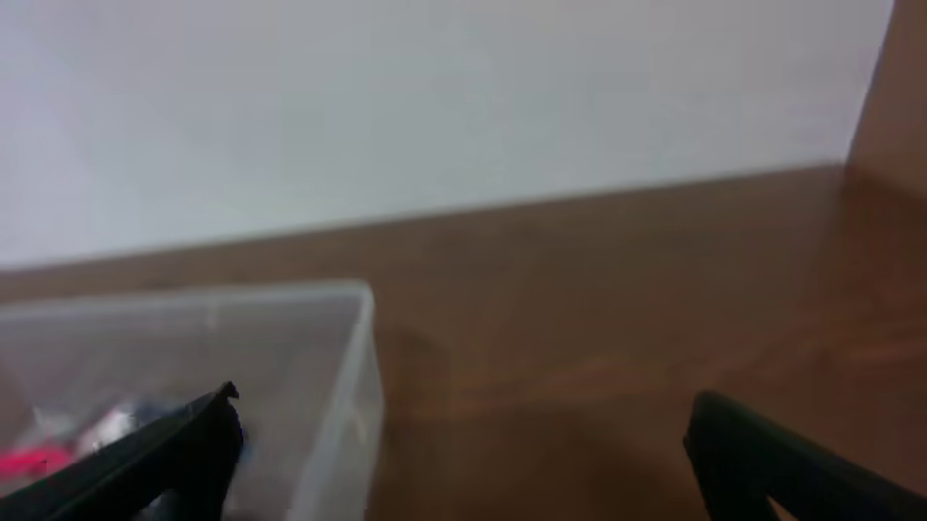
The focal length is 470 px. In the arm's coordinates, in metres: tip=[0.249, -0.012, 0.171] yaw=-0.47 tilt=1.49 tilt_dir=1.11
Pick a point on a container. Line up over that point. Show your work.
Container: pixel (94, 352)
Going straight down, the gripper lands: below the picture
Error right in the picture ≈ -0.283 m
Error up in the picture ≈ 0.192 m
Picture right, in the arm's axes = (cos(yaw), sin(yaw)) = (cos(-0.47), sin(-0.47)) = (0.892, -0.453)
Picture up, in the arm's axes = (-sin(yaw), cos(yaw)) = (0.453, 0.892)
Move = error right × picture right + error up × picture up = -0.283 × (0.892, -0.453) + 0.192 × (0.453, 0.892) = (-0.165, 0.299) m
Target = tip + move = (0.249, -0.012) + (-0.165, 0.299) = (0.084, 0.287) m
Length of the move = √((-0.165)² + 0.299²) = 0.342 m
Lined up already (within 0.02 m)? 0.342 ≥ 0.02, so no
